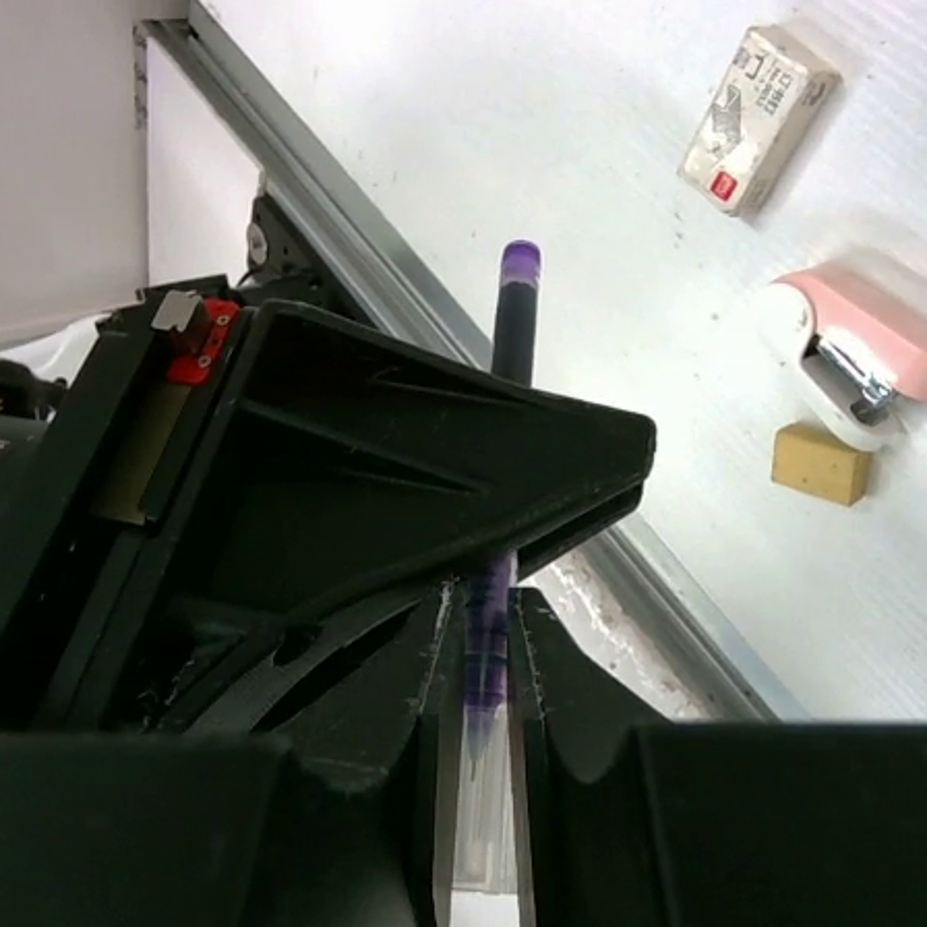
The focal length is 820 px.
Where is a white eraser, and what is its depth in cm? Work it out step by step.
Location: (774, 87)
Endpoints: (714, 96), (795, 146)
Apparent span = sqrt((795 - 714)^2 + (146 - 96)^2) = 95 px
Actual span: about 3.3 cm
Distance = focal length * actual span / apparent span = 820 * 3.3 / 95 = 28.5 cm
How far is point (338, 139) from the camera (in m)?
0.492
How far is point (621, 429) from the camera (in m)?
0.159
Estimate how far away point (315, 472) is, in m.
0.152
